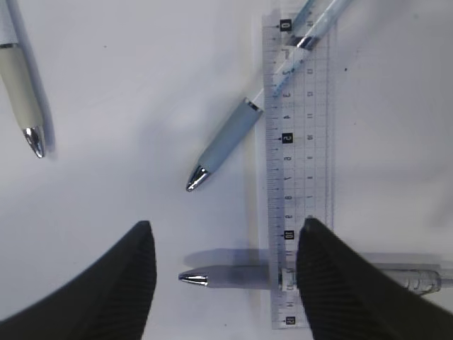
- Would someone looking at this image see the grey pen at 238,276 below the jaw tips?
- Yes.
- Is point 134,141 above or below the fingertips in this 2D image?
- Point 134,141 appears above the fingertips in the 2D image.
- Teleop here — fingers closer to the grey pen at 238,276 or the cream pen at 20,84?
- Nearer: the grey pen
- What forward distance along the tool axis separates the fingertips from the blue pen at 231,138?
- Still 58mm.
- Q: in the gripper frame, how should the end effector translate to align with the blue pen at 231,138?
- I'd say 4mm right and 11mm up.
